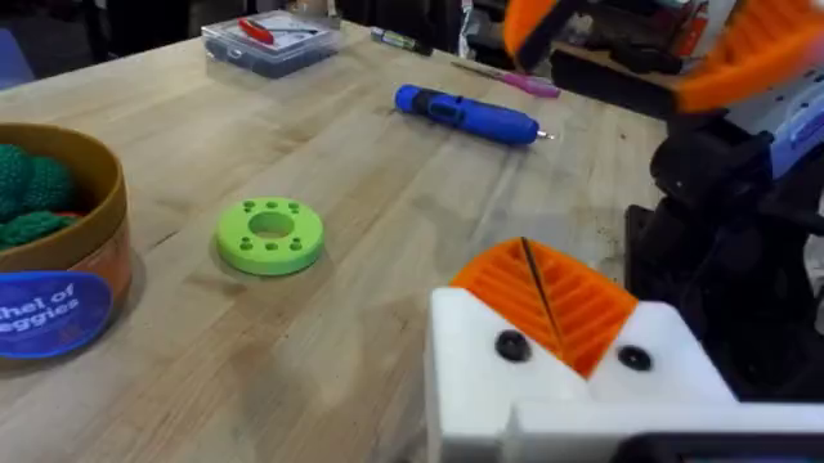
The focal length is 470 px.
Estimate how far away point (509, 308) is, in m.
0.13
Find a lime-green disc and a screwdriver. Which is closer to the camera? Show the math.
Lime-green disc: pixel (271, 226), depth ≈ 41.3 cm
Screwdriver: pixel (502, 124), depth ≈ 63.6 cm
Comparison: 41.3 < 63.6
Answer: lime-green disc
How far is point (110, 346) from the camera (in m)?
0.30
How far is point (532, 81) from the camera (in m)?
0.89
